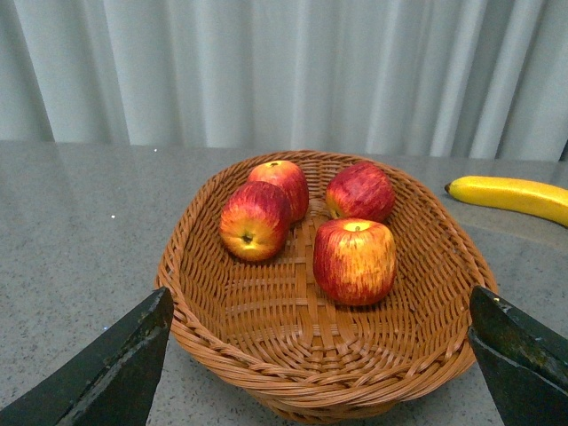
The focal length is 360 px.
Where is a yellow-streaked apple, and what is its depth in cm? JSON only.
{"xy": [255, 213], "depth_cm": 31.0}
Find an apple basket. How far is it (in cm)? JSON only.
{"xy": [322, 361], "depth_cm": 24.7}
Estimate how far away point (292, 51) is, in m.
0.586
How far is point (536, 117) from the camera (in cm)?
62.6
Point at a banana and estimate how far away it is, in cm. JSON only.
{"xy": [543, 200], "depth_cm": 44.1}
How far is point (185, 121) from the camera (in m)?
0.693
